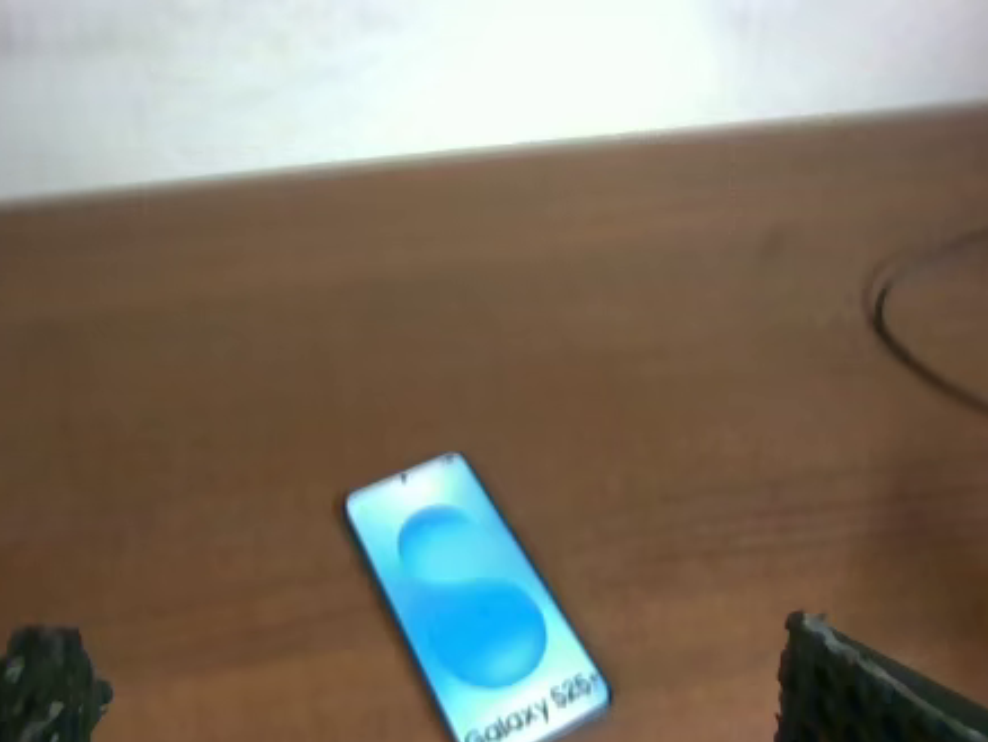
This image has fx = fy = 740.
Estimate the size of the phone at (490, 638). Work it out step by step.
Physical span ≈ 15.7 cm
Edges: (401, 472), (545, 740)
Apparent span = sqrt((545 - 401)^2 + (740 - 472)^2) = 304 px
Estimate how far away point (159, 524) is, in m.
0.397
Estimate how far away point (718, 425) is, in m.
0.445
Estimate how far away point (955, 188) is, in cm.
61.3
